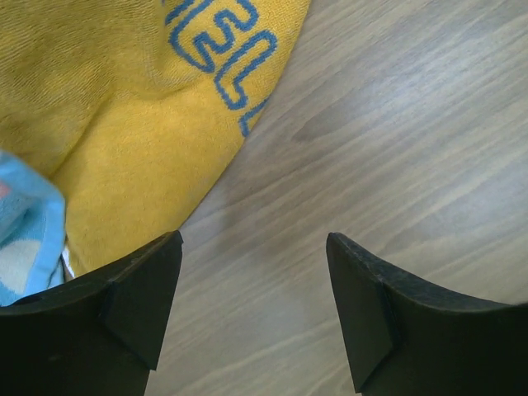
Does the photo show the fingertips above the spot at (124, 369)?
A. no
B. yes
B
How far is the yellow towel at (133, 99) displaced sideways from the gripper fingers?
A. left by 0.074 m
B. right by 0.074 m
A
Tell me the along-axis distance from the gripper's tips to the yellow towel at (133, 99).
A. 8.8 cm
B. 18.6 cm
A
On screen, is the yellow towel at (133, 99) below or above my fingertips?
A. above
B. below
A
